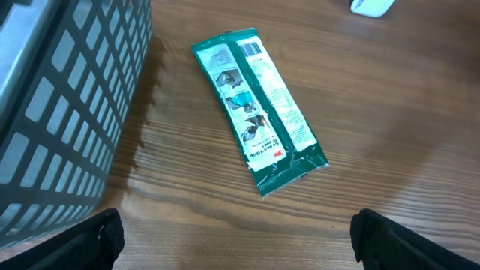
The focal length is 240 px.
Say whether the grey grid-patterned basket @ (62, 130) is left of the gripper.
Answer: Yes.
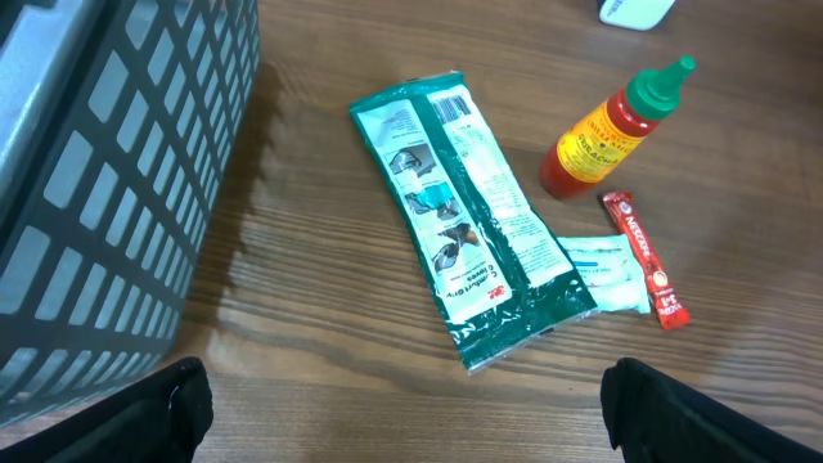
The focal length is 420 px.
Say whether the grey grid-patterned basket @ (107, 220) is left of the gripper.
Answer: Yes.
